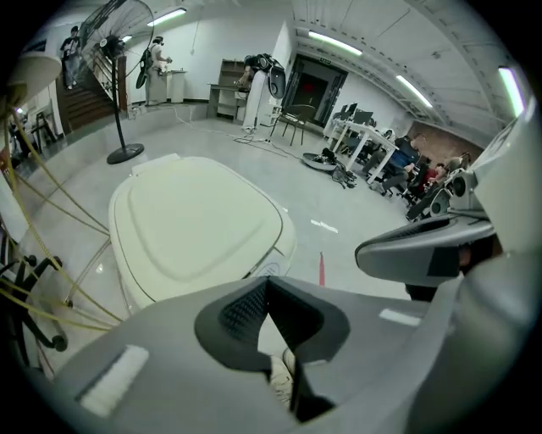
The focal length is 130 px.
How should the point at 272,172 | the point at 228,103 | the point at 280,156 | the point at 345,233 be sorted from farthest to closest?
1. the point at 228,103
2. the point at 280,156
3. the point at 272,172
4. the point at 345,233

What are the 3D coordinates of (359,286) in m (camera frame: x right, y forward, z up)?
(0.496, 0.556, -0.390)

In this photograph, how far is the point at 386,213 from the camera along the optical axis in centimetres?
128.5

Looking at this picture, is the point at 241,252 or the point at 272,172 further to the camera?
the point at 272,172

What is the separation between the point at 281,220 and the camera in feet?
0.567

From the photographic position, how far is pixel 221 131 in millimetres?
1640

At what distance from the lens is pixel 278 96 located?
131.2cm

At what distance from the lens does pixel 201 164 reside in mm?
218

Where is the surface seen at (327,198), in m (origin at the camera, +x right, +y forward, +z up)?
(0.517, 1.060, 0.141)

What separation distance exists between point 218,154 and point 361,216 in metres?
1.467

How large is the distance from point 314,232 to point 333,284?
0.313m

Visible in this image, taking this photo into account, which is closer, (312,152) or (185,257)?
(185,257)

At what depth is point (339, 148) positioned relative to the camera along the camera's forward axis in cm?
281.7

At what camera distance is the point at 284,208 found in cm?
82.7

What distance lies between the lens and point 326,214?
906 mm

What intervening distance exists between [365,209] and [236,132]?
202.0 cm

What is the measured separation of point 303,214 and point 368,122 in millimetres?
1972
